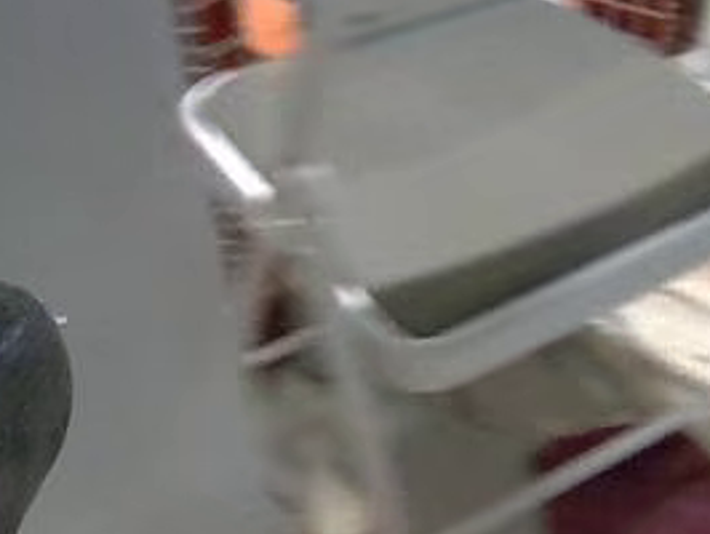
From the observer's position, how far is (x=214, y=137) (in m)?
0.821

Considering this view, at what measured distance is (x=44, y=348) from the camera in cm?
9.6

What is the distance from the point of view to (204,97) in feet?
2.832

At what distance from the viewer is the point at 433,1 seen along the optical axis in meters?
0.567

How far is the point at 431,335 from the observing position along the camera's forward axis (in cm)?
67.4

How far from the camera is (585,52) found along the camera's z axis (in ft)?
2.949
